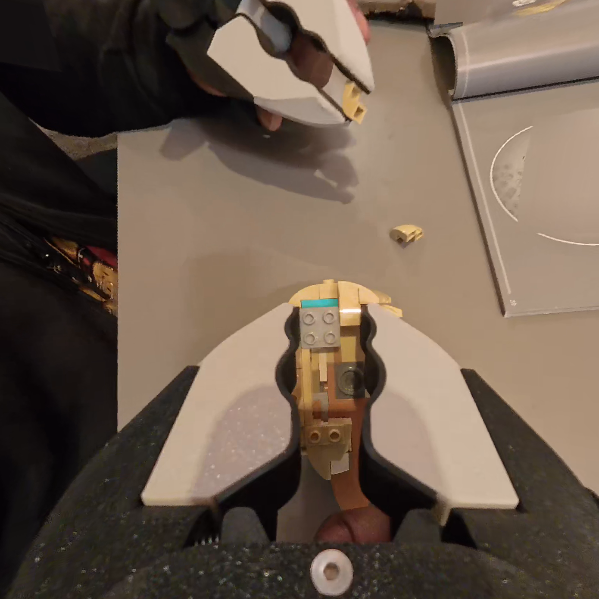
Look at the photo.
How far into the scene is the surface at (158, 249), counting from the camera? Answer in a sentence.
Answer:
The camera is 0.271 m from the surface at (158, 249).
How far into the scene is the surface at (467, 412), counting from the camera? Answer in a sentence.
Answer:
The camera is 0.075 m from the surface at (467, 412).
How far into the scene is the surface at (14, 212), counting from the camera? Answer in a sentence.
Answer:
The camera is 0.242 m from the surface at (14, 212).
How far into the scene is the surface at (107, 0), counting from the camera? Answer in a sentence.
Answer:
The camera is 0.303 m from the surface at (107, 0).
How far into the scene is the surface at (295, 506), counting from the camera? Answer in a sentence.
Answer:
The camera is 0.167 m from the surface at (295, 506).
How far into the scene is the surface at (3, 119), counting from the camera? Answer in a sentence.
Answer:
The camera is 0.277 m from the surface at (3, 119).
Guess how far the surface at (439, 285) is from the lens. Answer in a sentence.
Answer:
Its depth is about 0.209 m.
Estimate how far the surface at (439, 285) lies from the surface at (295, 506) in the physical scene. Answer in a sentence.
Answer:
It comes to 0.150 m.
